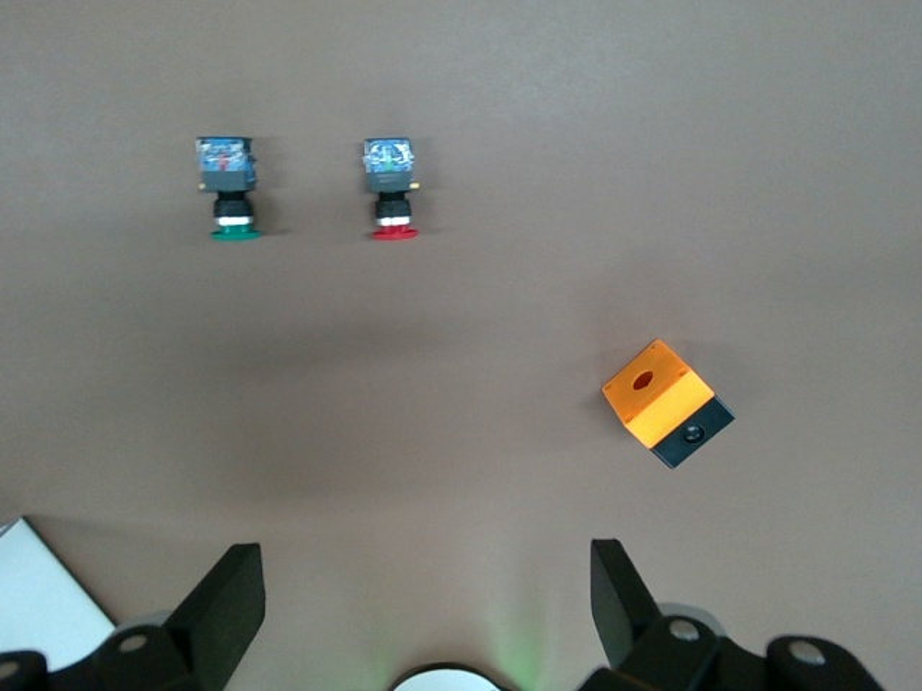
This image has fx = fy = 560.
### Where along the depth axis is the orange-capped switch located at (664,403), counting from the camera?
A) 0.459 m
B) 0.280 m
A

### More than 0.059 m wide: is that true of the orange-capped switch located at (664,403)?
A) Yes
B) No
A

